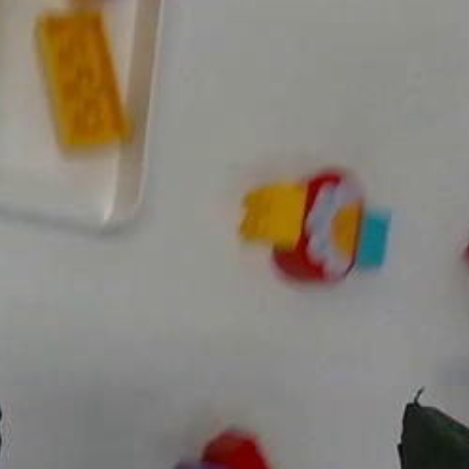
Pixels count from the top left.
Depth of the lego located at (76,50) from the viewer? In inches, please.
The estimated depth of the lego located at (76,50) from the camera is 14.2 inches.
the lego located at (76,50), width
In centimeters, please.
A grasp on the lego located at (76,50) requires a jaw opening of about 3.2 centimeters.
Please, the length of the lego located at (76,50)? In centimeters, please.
Based on the photo, the length of the lego located at (76,50) is estimated at 6.5 centimeters.
